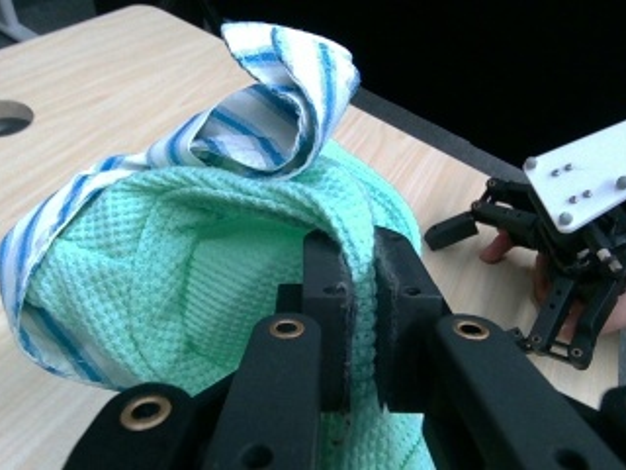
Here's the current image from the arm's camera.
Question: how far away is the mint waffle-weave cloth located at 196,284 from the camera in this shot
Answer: 128mm.

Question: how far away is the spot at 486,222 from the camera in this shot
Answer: 325mm.

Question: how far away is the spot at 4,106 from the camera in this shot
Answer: 361mm.

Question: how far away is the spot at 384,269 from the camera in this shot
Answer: 89mm.

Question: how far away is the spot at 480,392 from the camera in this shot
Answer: 57mm.

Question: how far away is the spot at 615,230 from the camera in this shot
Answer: 239mm.

